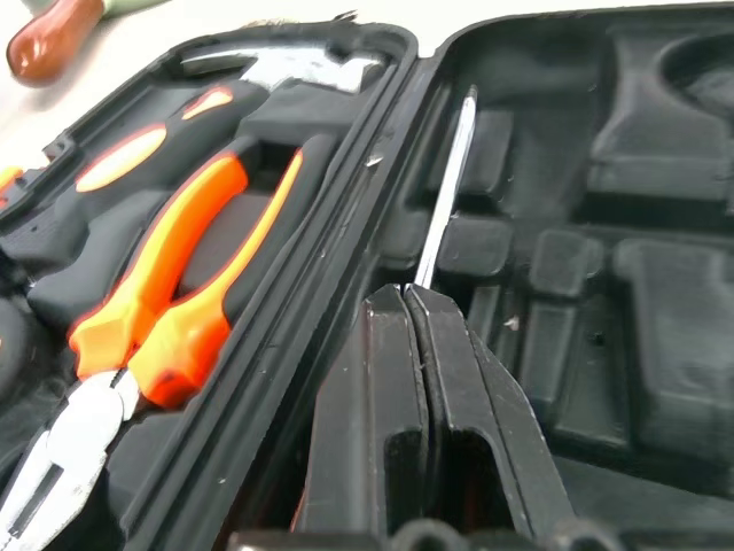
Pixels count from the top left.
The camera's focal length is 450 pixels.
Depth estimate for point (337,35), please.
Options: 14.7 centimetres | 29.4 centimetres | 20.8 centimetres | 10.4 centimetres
20.8 centimetres
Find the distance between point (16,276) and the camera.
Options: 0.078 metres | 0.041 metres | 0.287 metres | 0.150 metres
0.150 metres
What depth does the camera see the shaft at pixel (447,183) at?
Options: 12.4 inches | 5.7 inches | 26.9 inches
5.7 inches
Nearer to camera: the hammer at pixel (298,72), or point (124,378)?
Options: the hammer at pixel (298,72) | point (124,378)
point (124,378)
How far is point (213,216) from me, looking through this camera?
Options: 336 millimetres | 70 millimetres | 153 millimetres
153 millimetres
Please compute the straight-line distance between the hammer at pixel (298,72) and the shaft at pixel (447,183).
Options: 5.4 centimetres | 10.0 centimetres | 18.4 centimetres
10.0 centimetres
